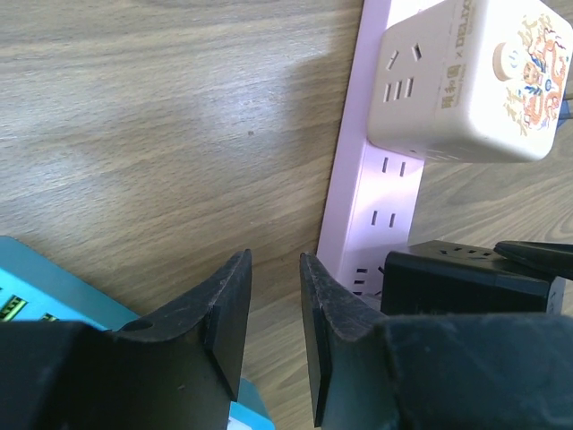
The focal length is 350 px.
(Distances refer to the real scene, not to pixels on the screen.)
distance from the point at x=377, y=164 to the point at x=435, y=294 ... 7 cm.
sensor-to-point at x=67, y=374 distance ... 3 cm.
distance camera to the point at x=296, y=357 ... 21 cm.
